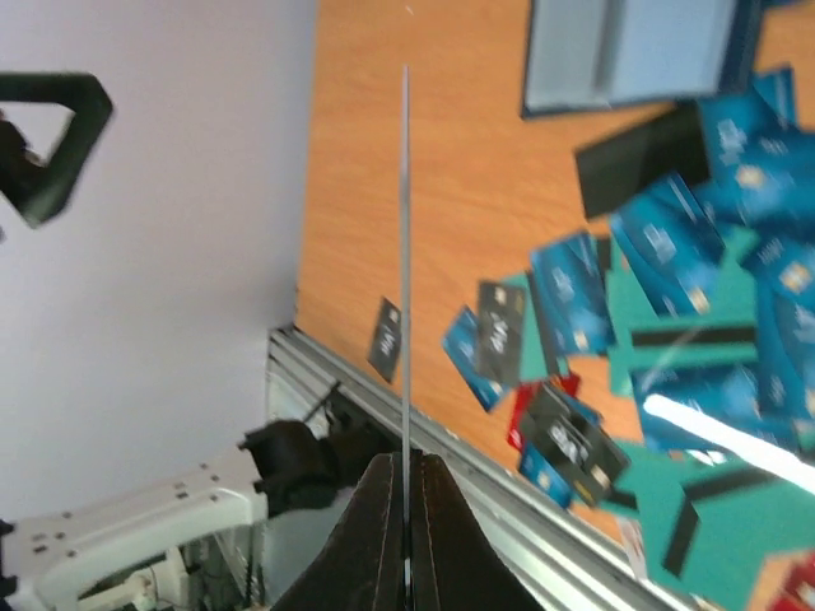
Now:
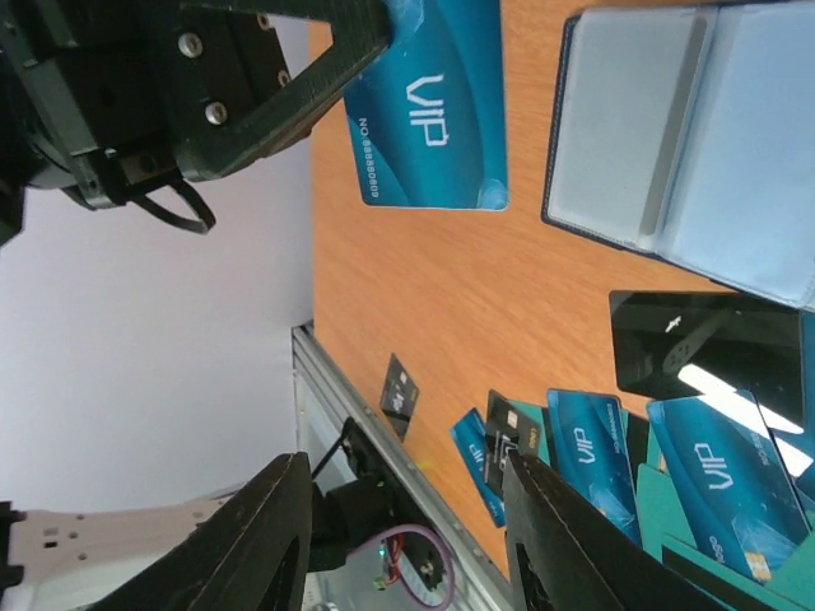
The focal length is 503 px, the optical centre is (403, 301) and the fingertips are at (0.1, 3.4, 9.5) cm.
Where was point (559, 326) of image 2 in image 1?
[537, 195]
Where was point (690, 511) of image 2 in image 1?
[647, 285]
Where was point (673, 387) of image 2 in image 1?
[625, 196]
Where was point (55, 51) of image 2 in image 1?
out of view
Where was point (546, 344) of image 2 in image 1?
[527, 215]
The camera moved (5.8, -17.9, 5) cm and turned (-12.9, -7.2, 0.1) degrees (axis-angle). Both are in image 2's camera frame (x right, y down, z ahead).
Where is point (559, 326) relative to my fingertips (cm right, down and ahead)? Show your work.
Match in image 1: (537, 195)
Lens distortion: small
With the camera's turn undone = (537, 195) rotated by (12.9, 7.2, -0.1) degrees = (621, 60)
Shift in y = 60 - 326 = -266 px
Pixels from centre = 60 - 301 = -241 px
Depth = (focal length · move down - pixels from centre · move ahead) / shift = (503 · (-17.9) - (-241) · 5) / (-266) = (-9003.7 - (-1205)) / (-266) = -7798.7 / (-266) = 29.3 cm
Right of the camera = (x - centre x) · depth / focal length = (559 - 403) · 29.3 / 503 = 9.1 cm
Down from the camera = (y - centre y) · depth / focal length = (326 - 301) · 29.3 / 503 = 1.5 cm
Offset = (right, down, depth) - fingertips = (9.1, 1.5, 29.3) - (0.1, 3.4, 9.5) = (9.0, -1.9, 19.8) cm
Would the fingertips close on that exact spot? no
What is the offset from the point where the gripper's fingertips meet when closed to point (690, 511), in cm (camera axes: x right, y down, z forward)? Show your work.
Match in image 1: (647, 285)
Lens distortion: small
With the camera's turn undone = (647, 285) rotated by (12.9, 7.2, -0.1) degrees = (741, 162)
Shift in y = 162 - 511 = -349 px
Pixels from centre = 162 - 301 = -139 px
Depth = (focal length · move down - pixels from centre · move ahead) / shift = (503 · (-17.9) - (-139) · 5) / (-349) = (-9003.7 - (-695)) / (-349) = -8308.7 / (-349) = 23.8 cm
Right of the camera ≈ 13.8 cm
Down from the camera ≈ 10.1 cm
Offset = (right, down, depth) - fingertips = (13.8, 10.1, 23.8) - (0.1, 3.4, 9.5) = (13.7, 6.7, 14.3) cm
Would the fingertips close on that exact spot? no
